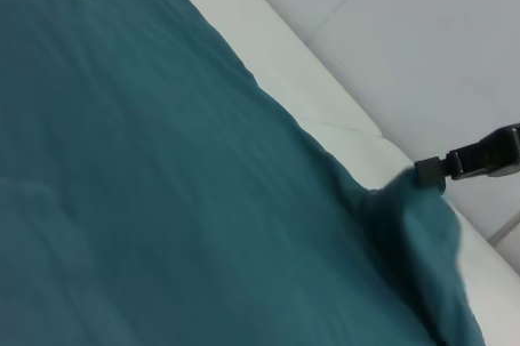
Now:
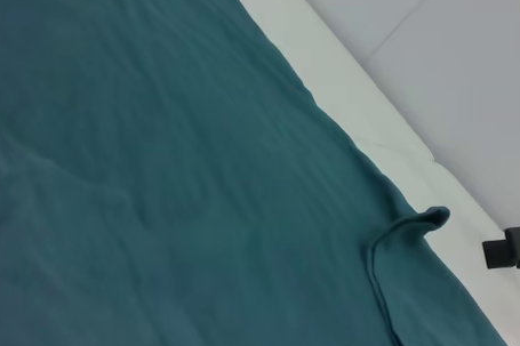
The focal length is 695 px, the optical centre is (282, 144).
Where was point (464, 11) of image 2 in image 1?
out of view
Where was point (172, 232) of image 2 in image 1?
[100, 225]
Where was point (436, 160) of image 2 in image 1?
[384, 136]
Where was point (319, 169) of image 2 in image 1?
[261, 151]
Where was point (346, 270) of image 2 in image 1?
[289, 251]
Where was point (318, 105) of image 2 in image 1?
[261, 88]
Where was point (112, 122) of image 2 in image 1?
[35, 115]
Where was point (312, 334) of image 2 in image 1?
[252, 318]
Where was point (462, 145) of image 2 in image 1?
[409, 120]
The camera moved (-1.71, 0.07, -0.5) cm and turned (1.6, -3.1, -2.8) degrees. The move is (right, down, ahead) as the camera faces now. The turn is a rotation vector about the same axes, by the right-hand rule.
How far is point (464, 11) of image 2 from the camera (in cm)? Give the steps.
Match in image 1: out of view, so can't triangulate
Depth ≈ 90.9 cm
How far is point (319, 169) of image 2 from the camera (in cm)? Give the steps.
Match in image 1: (261, 151)
Lens distortion: small
With the camera's turn undone = (261, 151) rotated by (-1.6, 3.1, 2.8) degrees = (298, 170)
Disparity in x = 298 - 319 = -21 px
Pixels from centre = 298 - 282 = 16 px
Depth = (focal length · move right - pixels from centre · move ahead) / disparity = (695 · (-1.71) - 16 · (-0.5)) / (-21) = (-1188.45 - (-8)) / (-21) = -1180.45 / (-21) = 56.2 cm
